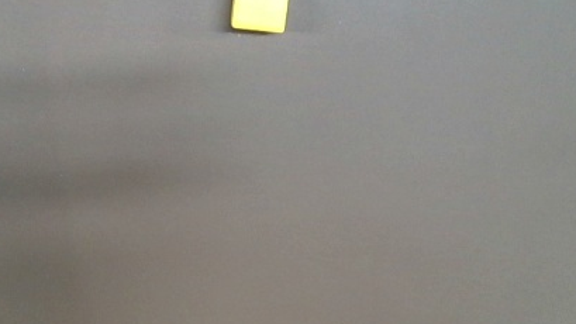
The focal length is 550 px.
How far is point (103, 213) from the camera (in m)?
0.622
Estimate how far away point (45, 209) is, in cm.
62.1
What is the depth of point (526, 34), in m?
0.564
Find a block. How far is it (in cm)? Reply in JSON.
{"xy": [261, 4], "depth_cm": 52.7}
